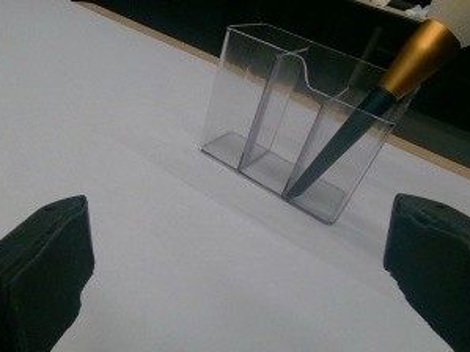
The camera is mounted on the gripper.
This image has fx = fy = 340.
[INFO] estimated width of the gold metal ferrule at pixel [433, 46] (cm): 2.5
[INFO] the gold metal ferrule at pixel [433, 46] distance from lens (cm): 21.0
